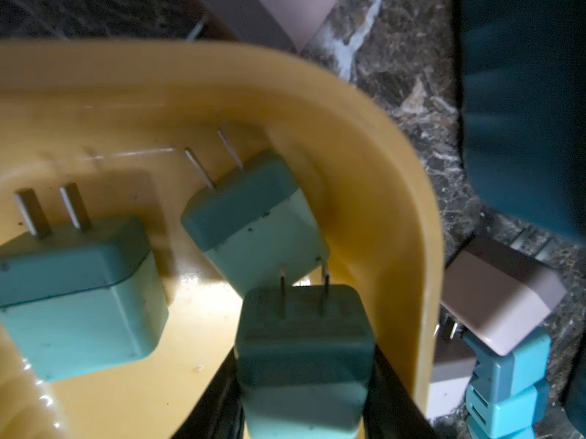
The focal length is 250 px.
What depth does the camera see the spot at column 580, row 304 at in millimeters? Just the number.
Answer: 197
Let me check the distance from the spot at column 80, row 219 to the spot at column 52, row 351. Report lengths in millimeters. Just the number.
Answer: 43
What's the camera's distance to the spot at column 173, row 128 in millimeters? Just the number.
Answer: 95
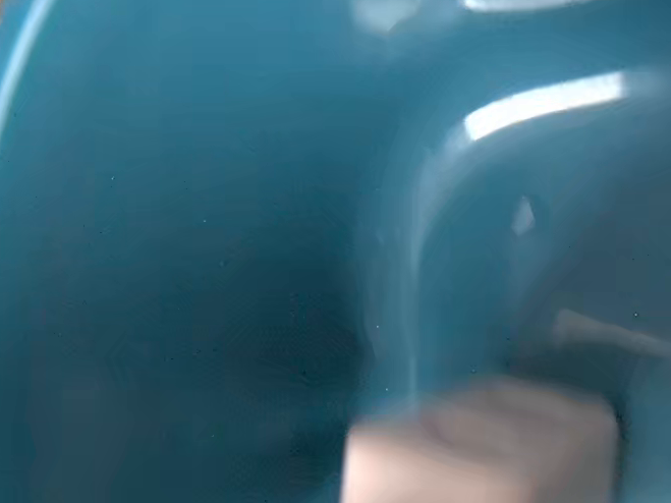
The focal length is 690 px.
What depth does the camera see the spot at column 624, row 482 at in millimeters? Just the number.
Answer: 102
Let me check the distance from the spot at column 501, row 372 to the spot at column 649, row 65. Report lengths in millimeters. Just the number.
Answer: 53
What's the camera's distance to the spot at column 50, row 162 in millimeters? Just the number.
Answer: 85
